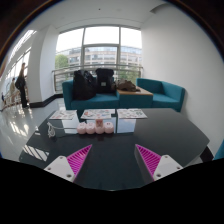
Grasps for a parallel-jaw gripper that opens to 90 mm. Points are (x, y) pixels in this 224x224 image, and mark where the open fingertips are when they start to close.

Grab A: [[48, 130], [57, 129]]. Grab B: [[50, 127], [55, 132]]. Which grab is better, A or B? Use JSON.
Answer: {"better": "A", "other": "too_narrow"}

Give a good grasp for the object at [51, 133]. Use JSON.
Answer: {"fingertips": [[47, 130], [56, 128]]}

